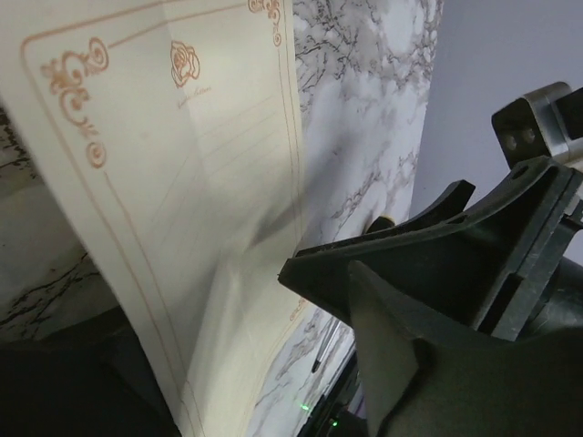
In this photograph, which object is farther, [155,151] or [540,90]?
[540,90]

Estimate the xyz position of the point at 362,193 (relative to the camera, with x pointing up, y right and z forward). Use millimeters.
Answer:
(26, 59, 311)

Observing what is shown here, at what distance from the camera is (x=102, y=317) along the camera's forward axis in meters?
0.086

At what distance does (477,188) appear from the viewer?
0.489 meters

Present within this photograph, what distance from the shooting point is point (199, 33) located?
12.0 centimetres

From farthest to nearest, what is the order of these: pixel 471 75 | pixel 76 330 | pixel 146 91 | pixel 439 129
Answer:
1. pixel 439 129
2. pixel 471 75
3. pixel 146 91
4. pixel 76 330

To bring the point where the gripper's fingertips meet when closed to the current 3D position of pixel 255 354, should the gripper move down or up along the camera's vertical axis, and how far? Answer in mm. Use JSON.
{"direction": "down", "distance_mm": 61}

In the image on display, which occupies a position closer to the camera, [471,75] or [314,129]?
[314,129]

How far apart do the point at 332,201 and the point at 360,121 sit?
6.3 centimetres

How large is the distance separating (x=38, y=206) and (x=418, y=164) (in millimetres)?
494

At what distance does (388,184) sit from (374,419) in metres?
0.300

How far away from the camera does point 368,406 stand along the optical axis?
114 mm

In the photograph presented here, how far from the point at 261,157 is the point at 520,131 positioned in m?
0.150

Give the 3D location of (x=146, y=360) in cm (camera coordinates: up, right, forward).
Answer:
(-3.4, -3.6, 8.7)

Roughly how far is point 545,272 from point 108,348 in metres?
0.162

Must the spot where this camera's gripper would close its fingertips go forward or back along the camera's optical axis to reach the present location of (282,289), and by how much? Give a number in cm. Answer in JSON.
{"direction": "forward", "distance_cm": 7.6}

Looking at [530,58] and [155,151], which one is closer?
[155,151]

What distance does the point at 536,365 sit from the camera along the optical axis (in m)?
0.040

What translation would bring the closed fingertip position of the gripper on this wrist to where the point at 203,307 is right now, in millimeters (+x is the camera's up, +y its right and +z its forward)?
(-15, -30, -5)

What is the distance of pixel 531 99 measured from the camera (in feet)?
0.604

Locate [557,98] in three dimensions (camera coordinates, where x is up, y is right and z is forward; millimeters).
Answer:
(63, 133, 179)

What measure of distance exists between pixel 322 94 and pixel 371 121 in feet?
0.307

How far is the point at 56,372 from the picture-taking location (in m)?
0.054

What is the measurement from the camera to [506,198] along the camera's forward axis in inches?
5.55

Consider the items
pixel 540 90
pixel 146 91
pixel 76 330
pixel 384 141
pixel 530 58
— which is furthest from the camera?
pixel 530 58

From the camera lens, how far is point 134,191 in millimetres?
113

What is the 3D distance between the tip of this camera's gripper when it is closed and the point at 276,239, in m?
0.054
